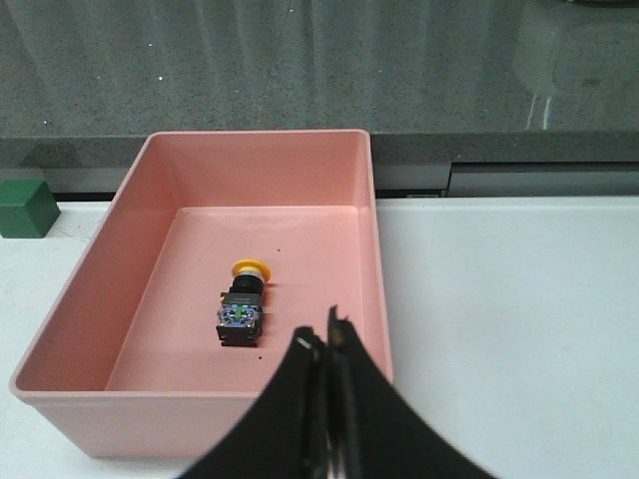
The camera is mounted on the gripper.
[INFO] Vertical direction from the tool axis to the pink bin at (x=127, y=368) in wrist view: Down.
[INFO] the pink bin lateral offset from jaws: Left by 169 millimetres.
[INFO] distance camera to the pink bin: 428 millimetres.
